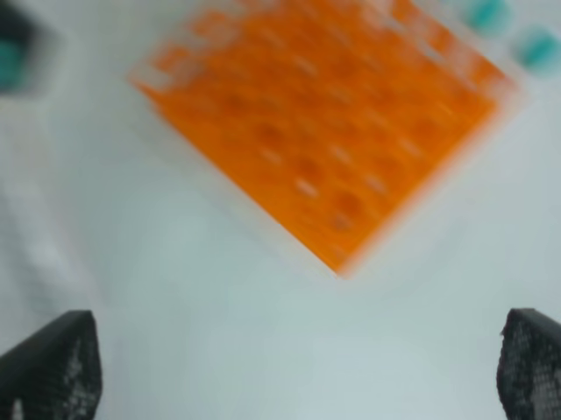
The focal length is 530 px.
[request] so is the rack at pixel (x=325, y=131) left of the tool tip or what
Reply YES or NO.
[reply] NO
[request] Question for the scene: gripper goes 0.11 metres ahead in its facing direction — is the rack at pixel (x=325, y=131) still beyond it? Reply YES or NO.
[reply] YES
